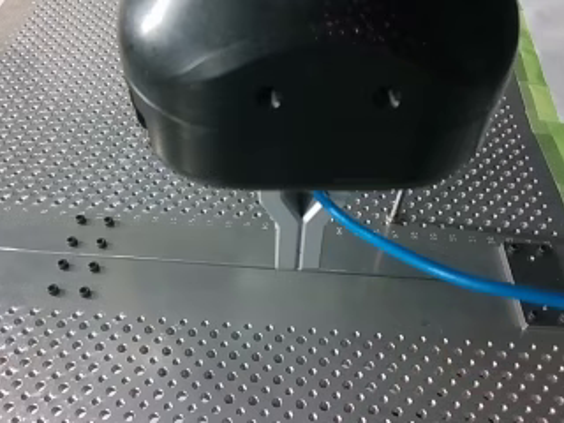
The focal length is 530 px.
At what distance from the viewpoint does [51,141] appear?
649mm

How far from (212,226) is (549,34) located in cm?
65.7

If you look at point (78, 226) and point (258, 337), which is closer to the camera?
point (258, 337)

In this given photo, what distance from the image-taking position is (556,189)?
2.088 ft

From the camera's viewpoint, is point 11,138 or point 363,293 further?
point 11,138

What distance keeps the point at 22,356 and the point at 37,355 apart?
13mm

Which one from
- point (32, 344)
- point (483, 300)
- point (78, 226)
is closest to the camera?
point (32, 344)

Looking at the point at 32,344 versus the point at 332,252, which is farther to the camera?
the point at 332,252

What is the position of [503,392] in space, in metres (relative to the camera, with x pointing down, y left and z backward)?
(0.155, -0.189, -0.464)

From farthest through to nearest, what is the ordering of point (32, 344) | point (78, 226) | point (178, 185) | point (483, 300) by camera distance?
point (178, 185)
point (78, 226)
point (483, 300)
point (32, 344)

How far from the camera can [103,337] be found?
1.560 ft

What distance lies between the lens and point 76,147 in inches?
25.37

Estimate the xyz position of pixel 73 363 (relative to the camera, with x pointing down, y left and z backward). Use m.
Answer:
(0.134, 0.183, -0.460)

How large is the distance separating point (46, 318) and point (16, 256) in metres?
0.09

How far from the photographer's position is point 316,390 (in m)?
0.45

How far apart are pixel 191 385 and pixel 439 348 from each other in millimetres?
224

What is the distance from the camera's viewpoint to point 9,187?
0.59 metres

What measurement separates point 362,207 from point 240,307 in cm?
18.8

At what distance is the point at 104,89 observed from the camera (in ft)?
2.38

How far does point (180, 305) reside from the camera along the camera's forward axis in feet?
1.65

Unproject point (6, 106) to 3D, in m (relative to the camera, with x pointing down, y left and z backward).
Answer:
(-0.136, 0.359, -0.690)

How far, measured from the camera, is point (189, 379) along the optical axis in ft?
1.49

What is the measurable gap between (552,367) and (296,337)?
22.7cm
